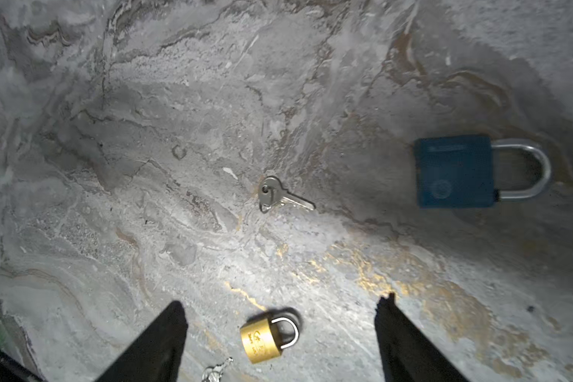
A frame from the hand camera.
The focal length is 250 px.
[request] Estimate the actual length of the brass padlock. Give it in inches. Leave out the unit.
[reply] 1.6
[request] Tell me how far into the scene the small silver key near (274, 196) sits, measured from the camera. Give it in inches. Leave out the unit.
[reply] 7.3
